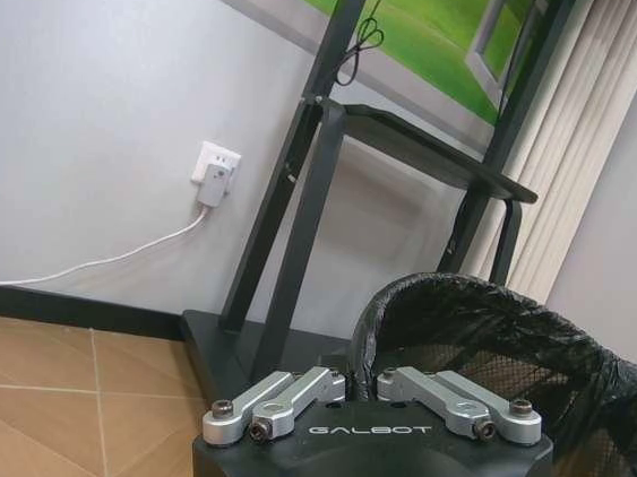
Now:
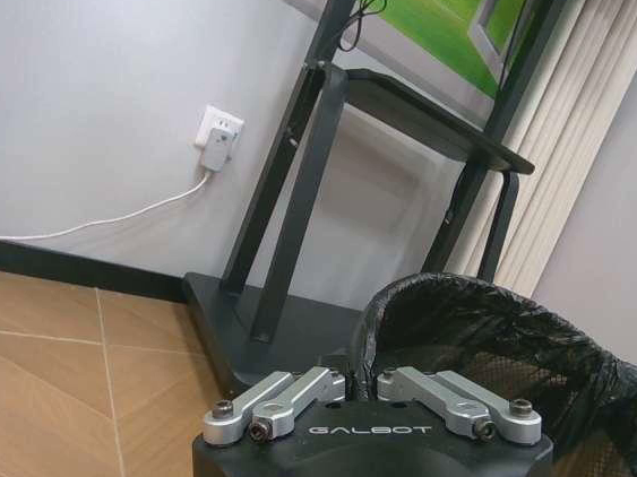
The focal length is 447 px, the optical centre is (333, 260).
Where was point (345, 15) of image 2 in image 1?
[342, 49]
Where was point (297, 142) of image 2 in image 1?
[295, 178]
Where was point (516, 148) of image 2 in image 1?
[517, 176]
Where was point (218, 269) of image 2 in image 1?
[217, 306]
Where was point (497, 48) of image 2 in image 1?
[495, 75]
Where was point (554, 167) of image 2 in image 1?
[557, 193]
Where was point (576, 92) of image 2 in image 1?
[576, 116]
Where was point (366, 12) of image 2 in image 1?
[363, 47]
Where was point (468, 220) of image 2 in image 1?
[471, 248]
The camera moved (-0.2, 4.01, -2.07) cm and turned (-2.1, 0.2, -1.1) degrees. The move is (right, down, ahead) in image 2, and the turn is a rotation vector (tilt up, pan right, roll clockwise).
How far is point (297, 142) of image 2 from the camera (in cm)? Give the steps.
In image 1: (295, 178)
Lens distortion: small
Corrected for the turn = (295, 178) rotated by (2.1, -0.2, 1.1) degrees = (295, 160)
Disparity in y = 160 - 142 = 18 px
Pixels from centre = 160 - 260 = -100 px
Depth = (focal length * move down - pixels from centre * move ahead) / disparity = (447 * 4.01 - (-100) * (-2.07)) / 18 = (1792.47 - 207) / 18 = 1585.47 / 18 = 88.1 cm
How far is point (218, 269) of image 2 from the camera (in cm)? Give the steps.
In image 1: (217, 306)
Lens distortion: small
Corrected for the turn = (217, 306) rotated by (2.1, -0.2, 1.1) degrees = (215, 287)
Disparity in y = 287 - 269 = 18 px
Pixels from centre = 287 - 260 = 27 px
Depth = (focal length * move down - pixels from centre * move ahead) / disparity = (447 * 4.01 - 27 * (-2.07)) / 18 = (1792.47 - (-55.89)) / 18 = 1848.36 / 18 = 102.7 cm
